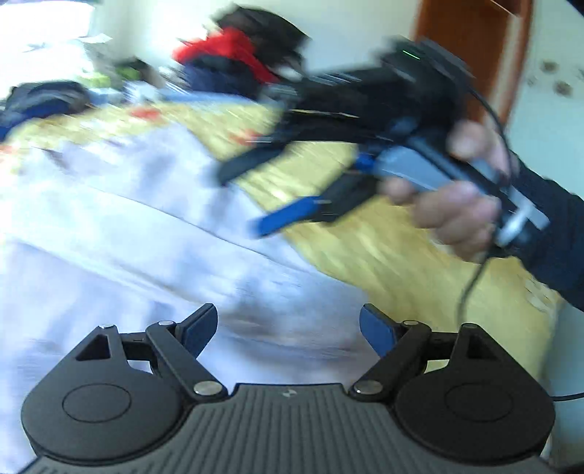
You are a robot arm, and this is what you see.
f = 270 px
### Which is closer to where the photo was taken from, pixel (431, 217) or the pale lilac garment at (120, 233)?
pixel (431, 217)

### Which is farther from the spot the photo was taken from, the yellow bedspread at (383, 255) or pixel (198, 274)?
the yellow bedspread at (383, 255)

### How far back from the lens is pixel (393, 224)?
341 millimeters

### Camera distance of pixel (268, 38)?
1415 millimeters

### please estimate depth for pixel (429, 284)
260 millimeters

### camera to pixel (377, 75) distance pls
136 millimeters

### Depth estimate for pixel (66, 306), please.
149 millimeters

